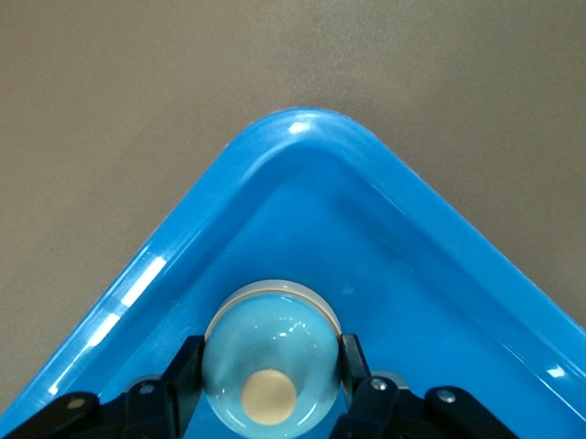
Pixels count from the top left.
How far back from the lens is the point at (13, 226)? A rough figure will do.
The point at (13, 226) has a depth from the camera of 165 mm.
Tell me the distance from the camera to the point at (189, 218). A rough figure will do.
The point at (189, 218) appears at a camera distance of 129 mm.
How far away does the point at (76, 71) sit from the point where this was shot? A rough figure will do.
Looking through the camera, the point at (76, 71) is about 157 mm away.
